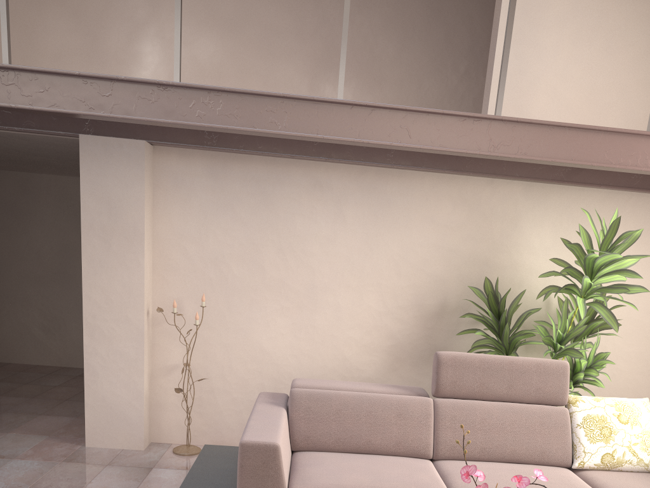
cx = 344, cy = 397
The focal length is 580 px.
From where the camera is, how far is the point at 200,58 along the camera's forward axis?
17.3ft

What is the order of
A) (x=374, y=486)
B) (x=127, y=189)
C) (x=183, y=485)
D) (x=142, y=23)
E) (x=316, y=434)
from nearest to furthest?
1. (x=374, y=486)
2. (x=183, y=485)
3. (x=316, y=434)
4. (x=127, y=189)
5. (x=142, y=23)

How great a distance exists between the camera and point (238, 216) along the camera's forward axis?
3.87m

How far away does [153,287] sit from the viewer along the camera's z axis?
395 cm

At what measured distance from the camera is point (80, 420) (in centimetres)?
458

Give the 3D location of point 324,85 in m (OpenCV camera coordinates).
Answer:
(-0.18, -2.91, 5.37)

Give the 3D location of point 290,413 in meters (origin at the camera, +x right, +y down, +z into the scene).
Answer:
(-0.29, 0.08, 3.13)

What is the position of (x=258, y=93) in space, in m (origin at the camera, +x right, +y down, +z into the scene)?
(-0.45, -1.60, 3.04)

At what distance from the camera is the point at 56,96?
3020 millimetres

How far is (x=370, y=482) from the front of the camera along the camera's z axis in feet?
8.92

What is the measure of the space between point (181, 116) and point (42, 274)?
3939mm

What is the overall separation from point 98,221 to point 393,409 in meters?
2.24

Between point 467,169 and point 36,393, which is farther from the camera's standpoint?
point 36,393

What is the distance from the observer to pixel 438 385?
10.6 ft

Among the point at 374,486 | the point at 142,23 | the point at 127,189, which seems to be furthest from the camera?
the point at 142,23

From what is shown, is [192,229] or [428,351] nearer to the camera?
[192,229]

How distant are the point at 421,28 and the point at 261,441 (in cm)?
464

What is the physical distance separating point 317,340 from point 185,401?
105cm

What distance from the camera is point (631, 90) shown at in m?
3.90

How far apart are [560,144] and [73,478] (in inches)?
134

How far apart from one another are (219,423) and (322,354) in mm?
902

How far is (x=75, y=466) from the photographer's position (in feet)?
11.9
